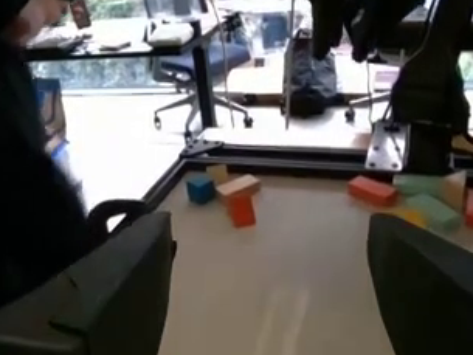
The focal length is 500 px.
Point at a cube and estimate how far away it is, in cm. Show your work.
Location: (366, 188)
Opposite edges: (350, 184), (396, 201)
Size in the image = sqrt((396 - 350)^2 + (201 - 184)^2) = 49 px
Real size ≈ 6.4 cm
Depth = focal length * real size / size in the image = 500 * 6.4 / 49 = 65.3 cm
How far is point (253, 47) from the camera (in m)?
3.502
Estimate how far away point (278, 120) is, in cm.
313.0
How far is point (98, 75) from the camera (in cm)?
366.2
